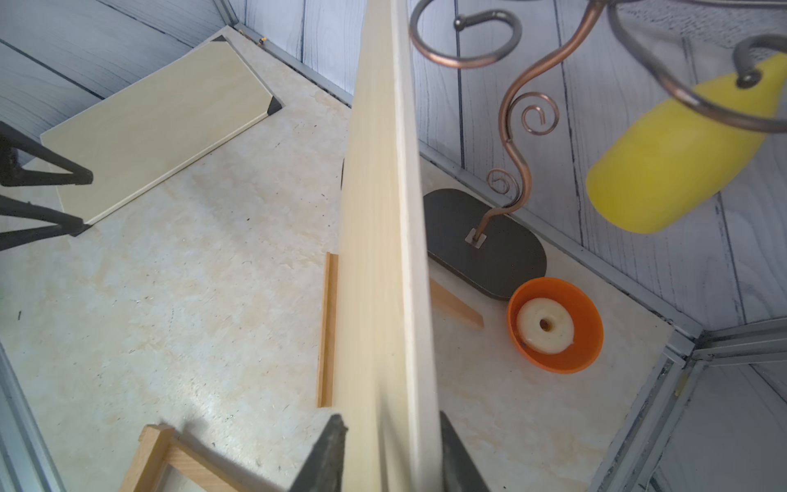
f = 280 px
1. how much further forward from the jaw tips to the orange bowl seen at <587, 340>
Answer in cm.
Around 20.4 cm.
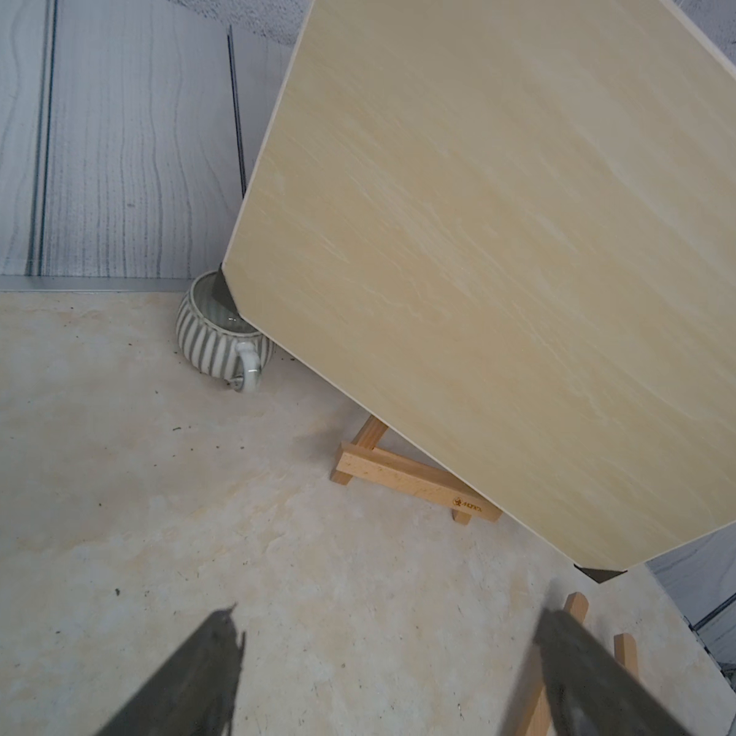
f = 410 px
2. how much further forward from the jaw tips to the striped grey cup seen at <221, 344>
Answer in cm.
Around 29.7 cm.
